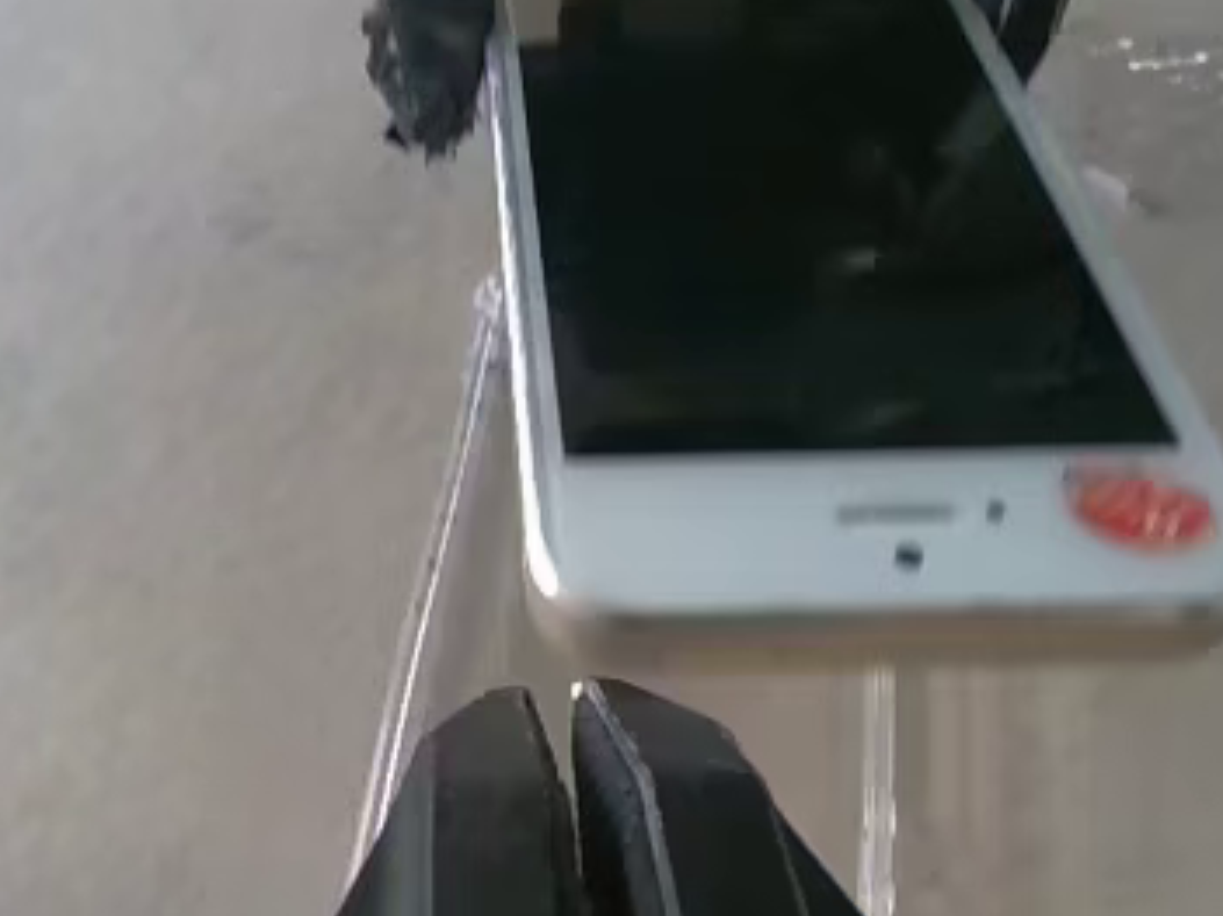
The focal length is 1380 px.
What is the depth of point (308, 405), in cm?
20.3
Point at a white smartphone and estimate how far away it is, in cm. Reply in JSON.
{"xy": [952, 440], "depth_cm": 12.2}
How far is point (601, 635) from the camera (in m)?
0.112
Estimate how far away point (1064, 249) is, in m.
0.138
